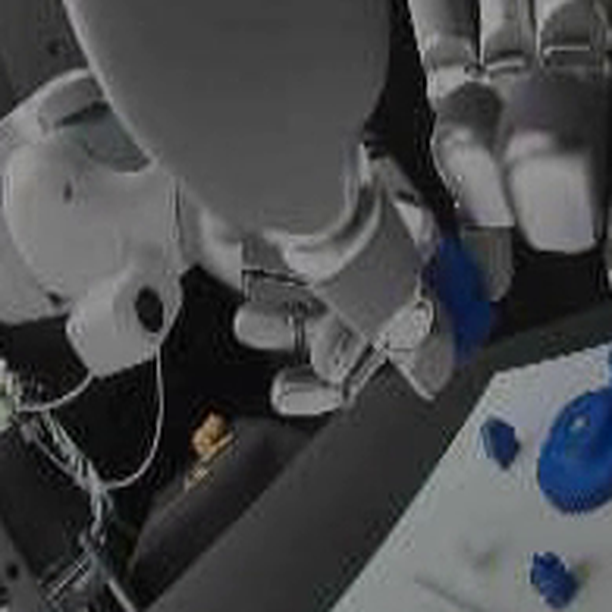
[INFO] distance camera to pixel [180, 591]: 21.6 in
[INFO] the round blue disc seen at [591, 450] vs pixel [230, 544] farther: pixel [230, 544]
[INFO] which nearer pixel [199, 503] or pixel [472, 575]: pixel [472, 575]
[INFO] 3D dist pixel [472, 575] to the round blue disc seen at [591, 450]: 3.1 in
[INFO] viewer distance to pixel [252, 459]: 55.8 in
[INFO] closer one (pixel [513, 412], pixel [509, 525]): pixel [509, 525]
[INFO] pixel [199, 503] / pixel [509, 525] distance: 52.2 in
